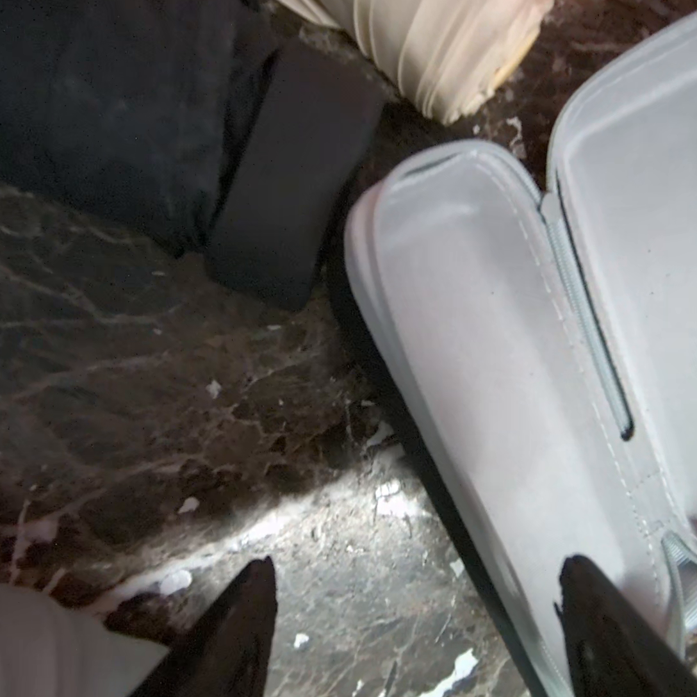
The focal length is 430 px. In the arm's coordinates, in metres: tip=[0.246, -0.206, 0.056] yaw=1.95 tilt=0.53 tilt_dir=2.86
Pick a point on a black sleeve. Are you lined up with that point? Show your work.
Black sleeve: at (108, 82)
Going straight down, the gripper lands at: (367, 498)
Gap right in the image ~ -0.055 m
Gap up in the image ~ 0.092 m
Image right, in the arm's axes = (cos(yaw), sin(yaw)) = (cos(1.95), sin(1.95)) = (-0.370, 0.929)
Image up, in the arm's axes = (-sin(yaw), cos(yaw)) = (-0.929, -0.370)
Move = gap right * image right + gap up * image up = -0.055 * (-0.370, 0.929) + 0.092 * (-0.929, -0.370) = (-0.065, -0.085) m
Goal = tip + move = (0.246, -0.206) + (-0.065, -0.085) = (0.181, -0.291) m
Distance to move = sqrt((-0.065)**2 + (-0.085)**2) = 0.107 m
Lined up (within 0.02 m)? 0.107 >= 0.02, so no
